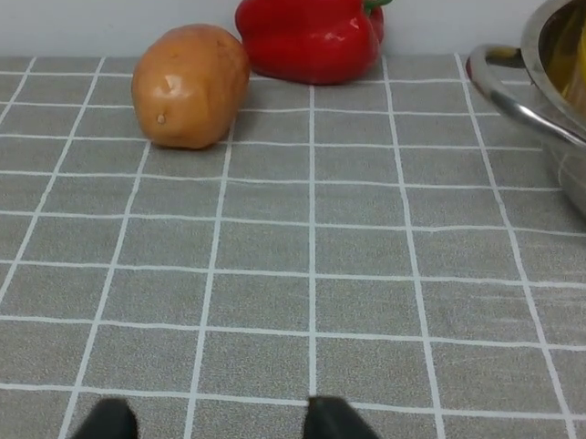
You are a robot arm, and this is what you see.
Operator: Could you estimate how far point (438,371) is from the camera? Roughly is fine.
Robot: 13 inches
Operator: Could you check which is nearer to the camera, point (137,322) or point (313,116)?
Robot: Point (137,322)
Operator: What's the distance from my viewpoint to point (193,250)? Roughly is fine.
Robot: 16 inches
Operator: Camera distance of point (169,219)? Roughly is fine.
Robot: 16 inches
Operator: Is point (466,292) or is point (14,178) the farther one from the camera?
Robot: Point (14,178)
